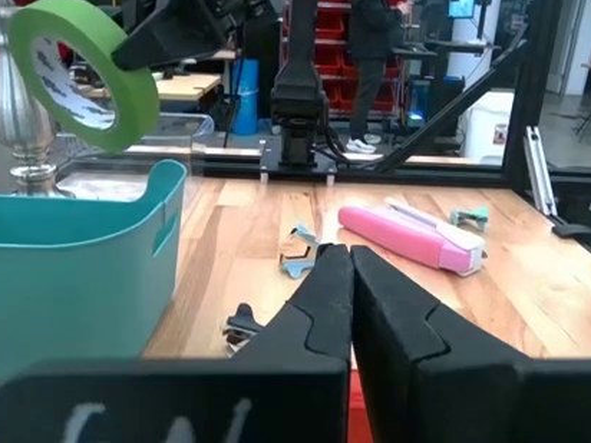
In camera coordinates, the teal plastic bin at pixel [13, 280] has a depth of 10 in.
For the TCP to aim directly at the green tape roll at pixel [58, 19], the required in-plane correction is 7 in left and 2 in up.
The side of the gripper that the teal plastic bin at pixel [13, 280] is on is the left.
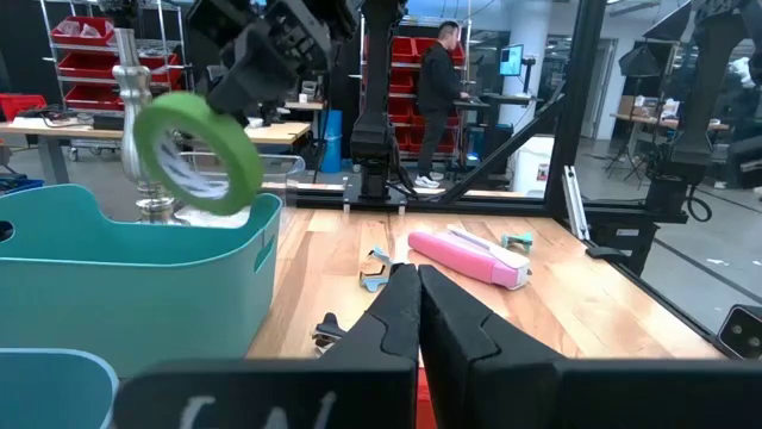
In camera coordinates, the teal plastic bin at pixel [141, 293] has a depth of 10 in.
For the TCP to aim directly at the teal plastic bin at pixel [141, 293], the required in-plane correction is 7 in left and 3 in down.
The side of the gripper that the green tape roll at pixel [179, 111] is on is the left.
